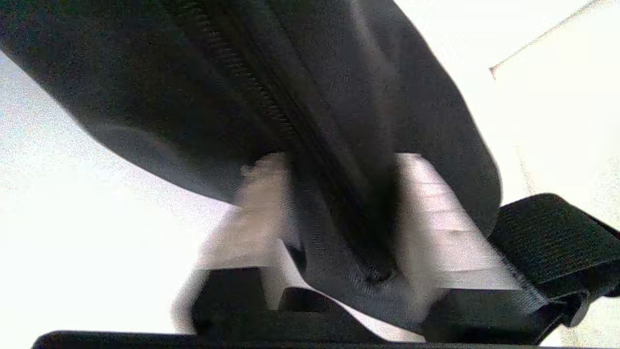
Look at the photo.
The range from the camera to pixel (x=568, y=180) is 43 cm.
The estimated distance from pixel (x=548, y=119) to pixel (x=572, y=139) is 5 cm.
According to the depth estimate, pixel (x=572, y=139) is 43 cm from the camera.
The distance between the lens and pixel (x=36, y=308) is 44 cm.
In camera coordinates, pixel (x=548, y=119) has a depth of 47 cm.
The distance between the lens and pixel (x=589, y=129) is 42 cm.
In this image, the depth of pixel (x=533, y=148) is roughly 48 cm.
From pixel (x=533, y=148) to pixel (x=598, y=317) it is 24 cm.
